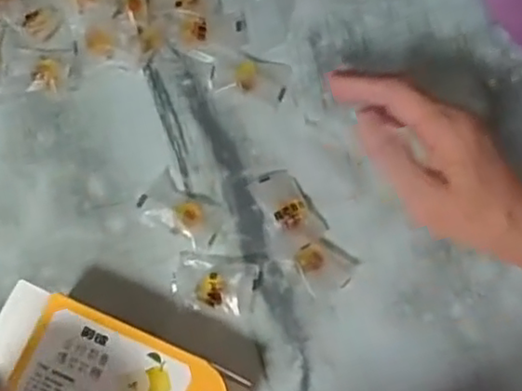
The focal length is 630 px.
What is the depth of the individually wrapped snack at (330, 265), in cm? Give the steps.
Edge pixels: (296, 250), (347, 284)
Physical span ≈ 4.1 cm
Span in the image = √((347 − 296)² + (284 − 250)²) = 61 px
Depth = focal length × physical span ÷ span in the image = 630 × 4.1 ÷ 61 = 42.3 cm
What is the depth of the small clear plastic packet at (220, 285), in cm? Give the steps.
Edge pixels: (174, 271), (253, 293)
Physical span ≈ 5.4 cm
Span in the image = √((253 − 174)² + (293 − 271)²) = 82 px
Depth = focal length × physical span ÷ span in the image = 630 × 5.4 ÷ 82 = 41.5 cm
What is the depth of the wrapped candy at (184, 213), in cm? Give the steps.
Edge pixels: (143, 193), (214, 241)
Physical span ≈ 5.9 cm
Span in the image = √((214 − 143)² + (241 − 193)²) = 86 px
Depth = focal length × physical span ÷ span in the image = 630 × 5.9 ÷ 86 = 43.2 cm
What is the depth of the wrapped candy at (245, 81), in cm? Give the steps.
Edge pixels: (211, 67), (288, 84)
Physical span ≈ 5.7 cm
Span in the image = √((288 − 211)² + (84 − 67)²) = 79 px
Depth = focal length × physical span ÷ span in the image = 630 × 5.7 ÷ 79 = 45.5 cm
